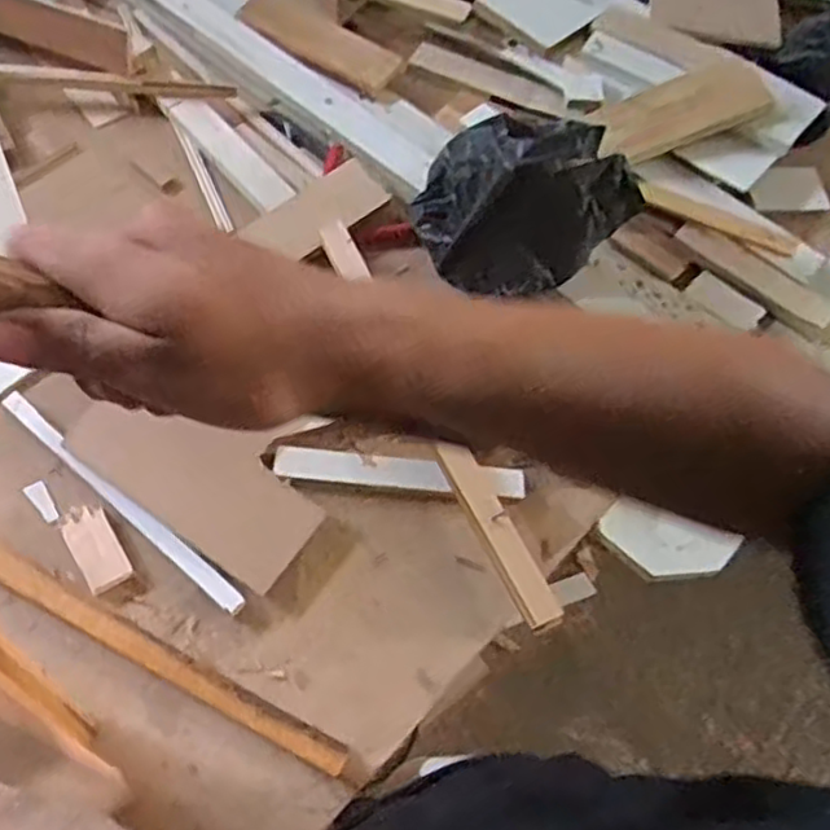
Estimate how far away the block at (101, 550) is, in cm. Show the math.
Edges: (73, 508), (116, 588)
Physical span: about 8.6 cm
Span in the image = sqrt((116 - 73)^2 + (588 - 508)^2) = 91 px
Focal length: about 850 px
Distance from the camera = focal length * physical span / span in the image = 850 * 8.6 / 91 = 80.3 cm
